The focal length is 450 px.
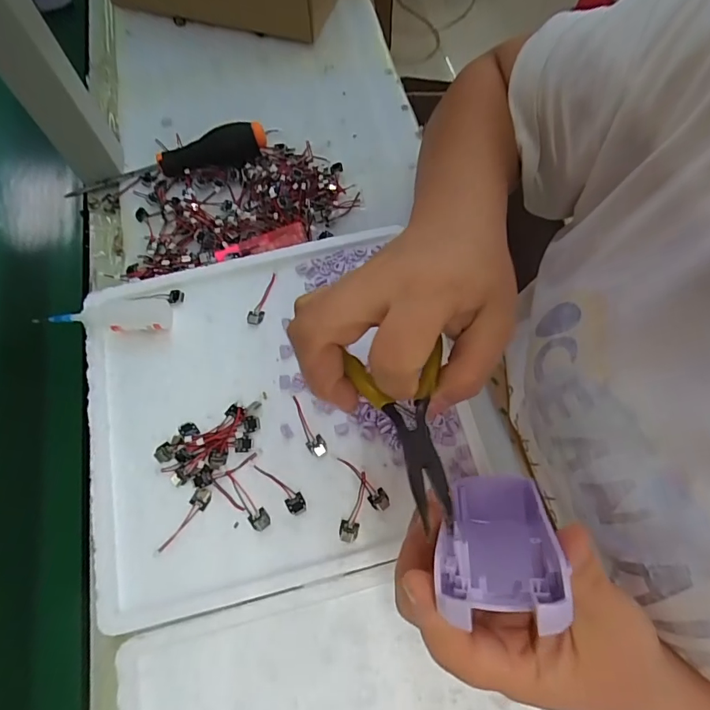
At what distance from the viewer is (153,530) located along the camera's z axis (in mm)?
311

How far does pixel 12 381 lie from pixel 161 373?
0.15 meters

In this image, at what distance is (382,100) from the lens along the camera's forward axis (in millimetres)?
481

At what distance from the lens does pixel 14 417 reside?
391mm

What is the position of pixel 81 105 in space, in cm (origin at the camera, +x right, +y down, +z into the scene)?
(-23.1, -21.1, 38.4)

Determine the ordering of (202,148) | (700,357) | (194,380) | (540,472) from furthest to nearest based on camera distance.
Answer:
(202,148) → (194,380) → (540,472) → (700,357)

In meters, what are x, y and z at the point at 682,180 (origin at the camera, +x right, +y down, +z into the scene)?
(0.155, -0.082, 0.214)

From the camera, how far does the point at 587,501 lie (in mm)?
253

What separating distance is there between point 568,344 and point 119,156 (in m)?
0.44

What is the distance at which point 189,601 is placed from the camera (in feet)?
0.96

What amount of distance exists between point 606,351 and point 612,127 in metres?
0.12

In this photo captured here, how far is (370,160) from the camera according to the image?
1.451 ft

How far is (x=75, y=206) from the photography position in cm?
44.7

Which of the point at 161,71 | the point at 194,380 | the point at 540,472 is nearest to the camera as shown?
the point at 540,472

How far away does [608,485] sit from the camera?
237mm

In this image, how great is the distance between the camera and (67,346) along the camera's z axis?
42.4 cm

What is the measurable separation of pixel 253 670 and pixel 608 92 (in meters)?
0.40

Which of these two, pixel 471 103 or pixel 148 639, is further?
pixel 471 103

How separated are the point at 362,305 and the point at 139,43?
51.6cm

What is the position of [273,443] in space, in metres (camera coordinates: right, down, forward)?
(-0.059, 0.065, 0.331)

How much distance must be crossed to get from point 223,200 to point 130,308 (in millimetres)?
142

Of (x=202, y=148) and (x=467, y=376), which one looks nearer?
(x=467, y=376)

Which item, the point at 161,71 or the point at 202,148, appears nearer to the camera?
the point at 202,148
